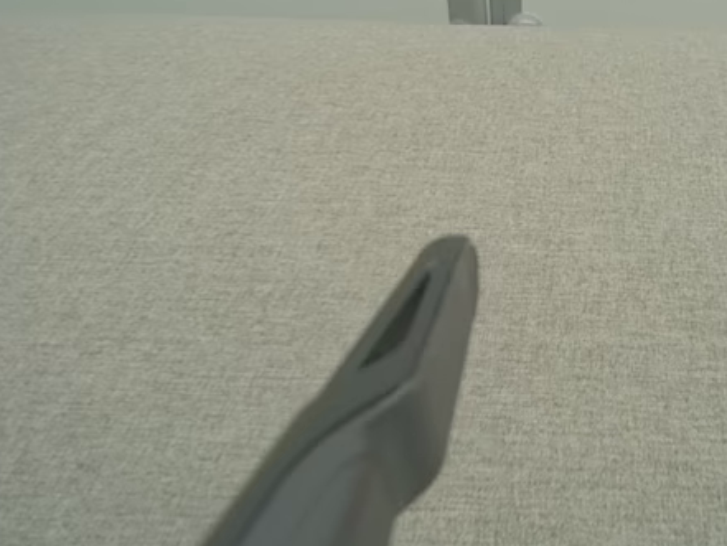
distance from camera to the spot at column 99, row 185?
34.2 cm.
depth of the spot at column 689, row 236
27.2 cm, roughly.
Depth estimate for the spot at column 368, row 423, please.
8.2 cm from the camera.
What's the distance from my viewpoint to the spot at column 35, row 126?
Looks like 39.1 cm.
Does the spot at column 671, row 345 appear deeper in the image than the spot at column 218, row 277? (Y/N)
N.
